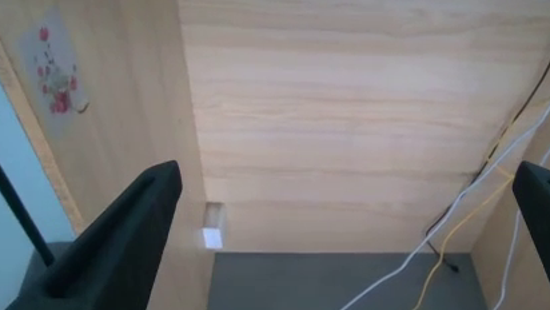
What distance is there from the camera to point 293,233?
114.5 cm

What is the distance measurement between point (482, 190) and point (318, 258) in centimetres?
44.7

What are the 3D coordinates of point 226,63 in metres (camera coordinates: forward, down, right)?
(0.832, -0.156, -0.084)

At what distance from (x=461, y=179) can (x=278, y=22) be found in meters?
0.557

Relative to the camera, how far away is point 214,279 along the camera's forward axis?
44.61 inches

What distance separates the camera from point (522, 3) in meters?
0.756

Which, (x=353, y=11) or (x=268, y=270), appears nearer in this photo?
(x=353, y=11)

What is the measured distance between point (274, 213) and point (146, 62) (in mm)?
586

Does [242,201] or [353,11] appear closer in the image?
[353,11]

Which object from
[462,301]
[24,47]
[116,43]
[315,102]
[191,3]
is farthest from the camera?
[462,301]

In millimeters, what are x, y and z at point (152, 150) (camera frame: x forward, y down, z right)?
(608, -3, -156)

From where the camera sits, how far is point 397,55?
81.8 cm

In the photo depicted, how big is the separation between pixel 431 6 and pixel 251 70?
326 millimetres

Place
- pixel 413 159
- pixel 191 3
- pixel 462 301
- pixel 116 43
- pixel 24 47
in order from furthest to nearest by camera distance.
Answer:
pixel 462 301 > pixel 413 159 > pixel 191 3 > pixel 116 43 > pixel 24 47

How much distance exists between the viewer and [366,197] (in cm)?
105.6

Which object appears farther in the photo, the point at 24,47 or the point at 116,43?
the point at 116,43

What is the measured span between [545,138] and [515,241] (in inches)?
9.72

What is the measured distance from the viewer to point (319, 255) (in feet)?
3.891

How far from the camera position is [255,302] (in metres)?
1.092

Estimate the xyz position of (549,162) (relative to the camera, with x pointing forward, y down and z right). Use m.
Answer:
(0.888, 0.015, 0.560)

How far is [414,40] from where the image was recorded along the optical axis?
800 mm

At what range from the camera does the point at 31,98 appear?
32.0 cm

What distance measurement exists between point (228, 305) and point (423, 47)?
2.372 ft
